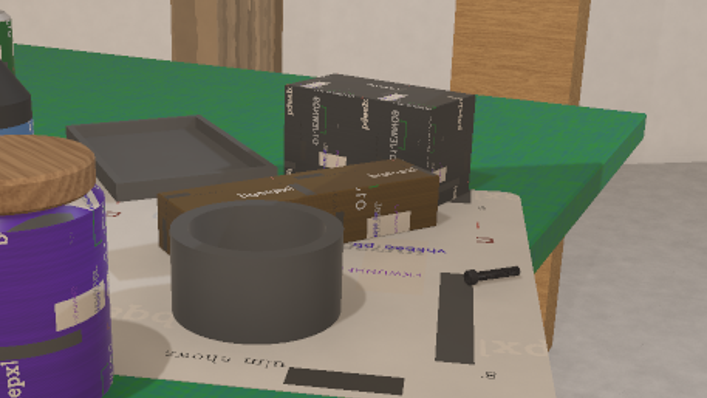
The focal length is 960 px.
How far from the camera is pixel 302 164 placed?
0.766 metres

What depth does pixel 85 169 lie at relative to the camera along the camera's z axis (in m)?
0.398

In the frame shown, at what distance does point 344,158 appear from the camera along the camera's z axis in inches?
29.14

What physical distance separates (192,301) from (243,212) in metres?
0.079

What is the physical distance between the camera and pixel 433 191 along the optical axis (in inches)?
26.49

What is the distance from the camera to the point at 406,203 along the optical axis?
662 mm

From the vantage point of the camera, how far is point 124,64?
1.265m

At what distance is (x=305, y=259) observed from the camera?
1.612 ft

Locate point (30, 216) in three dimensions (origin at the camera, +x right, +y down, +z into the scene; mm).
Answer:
(-129, 7, 378)

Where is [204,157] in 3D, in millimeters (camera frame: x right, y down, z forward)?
(-128, -36, 826)

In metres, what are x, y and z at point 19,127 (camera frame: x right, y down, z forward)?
(-0.205, -0.044, 0.580)

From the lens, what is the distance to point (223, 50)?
2181 mm

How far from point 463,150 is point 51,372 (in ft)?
1.368

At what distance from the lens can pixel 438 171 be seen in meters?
0.715
